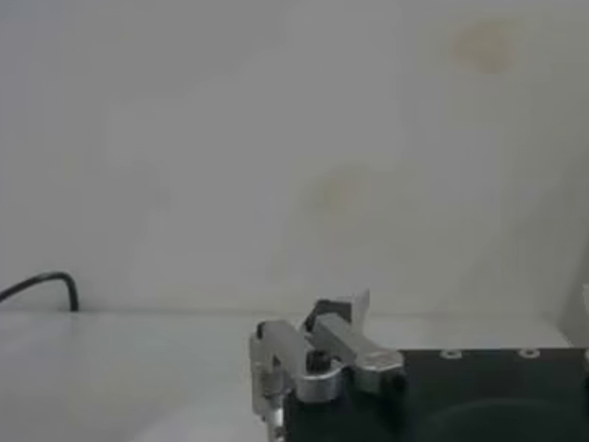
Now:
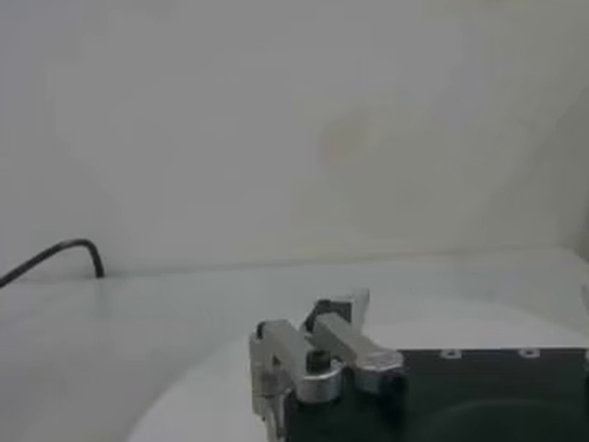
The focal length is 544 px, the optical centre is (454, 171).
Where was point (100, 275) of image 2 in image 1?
[75, 309]
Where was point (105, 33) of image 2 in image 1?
[112, 73]
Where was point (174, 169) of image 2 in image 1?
[162, 210]
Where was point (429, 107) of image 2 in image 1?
[422, 170]
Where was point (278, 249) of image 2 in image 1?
[257, 299]
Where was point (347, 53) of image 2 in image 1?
[346, 111]
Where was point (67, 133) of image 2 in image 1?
[62, 166]
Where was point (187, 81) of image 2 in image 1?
[186, 125]
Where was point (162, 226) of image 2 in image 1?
[143, 266]
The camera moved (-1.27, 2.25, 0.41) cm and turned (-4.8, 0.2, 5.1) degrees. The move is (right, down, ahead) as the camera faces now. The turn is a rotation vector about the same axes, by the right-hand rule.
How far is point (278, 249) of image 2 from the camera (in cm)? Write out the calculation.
Match in image 1: (257, 299)
Lens distortion: small
Without the rotation = (257, 299) rotated by (4.8, -0.2, -5.1) degrees = (268, 269)
Disparity in y = 269 - 249 = 20 px
Pixels from centre = 269 - 171 = 98 px
Depth = (focal length × move down - pixels from centre × move ahead) / disparity = (544 × 2.25 - 98 × 0.41) / 20 = (1224 - 40.18) / 20 = 1183.82 / 20 = 59.2 cm
